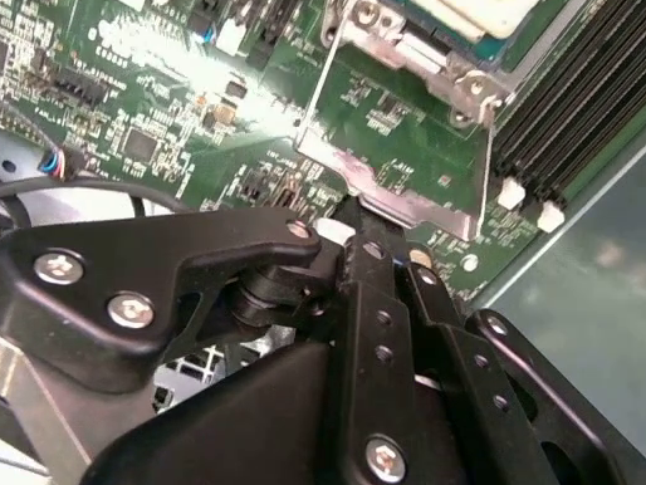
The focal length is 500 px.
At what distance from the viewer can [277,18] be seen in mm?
167

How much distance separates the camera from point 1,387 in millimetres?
71

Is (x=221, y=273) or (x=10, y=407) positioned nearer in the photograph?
(x=10, y=407)

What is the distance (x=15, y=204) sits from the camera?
0.654ft

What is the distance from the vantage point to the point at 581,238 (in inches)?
7.72

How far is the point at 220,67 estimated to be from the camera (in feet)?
0.585

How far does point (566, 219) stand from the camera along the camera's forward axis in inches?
8.04

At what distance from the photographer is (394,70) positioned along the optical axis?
17.7 cm

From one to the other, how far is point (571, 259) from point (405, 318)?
0.130 m

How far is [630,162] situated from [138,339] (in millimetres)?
191

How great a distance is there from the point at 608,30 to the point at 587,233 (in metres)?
0.074

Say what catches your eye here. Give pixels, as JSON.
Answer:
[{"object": "cpu cover", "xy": [388, 195]}]

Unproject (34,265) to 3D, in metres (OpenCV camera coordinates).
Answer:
(-0.039, 0.003, 0.068)

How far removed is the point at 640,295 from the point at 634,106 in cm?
7.9

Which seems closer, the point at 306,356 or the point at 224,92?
the point at 306,356

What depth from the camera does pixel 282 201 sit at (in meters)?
0.194

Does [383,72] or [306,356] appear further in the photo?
[383,72]

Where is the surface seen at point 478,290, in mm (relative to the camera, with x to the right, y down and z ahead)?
(73, 23, 233)
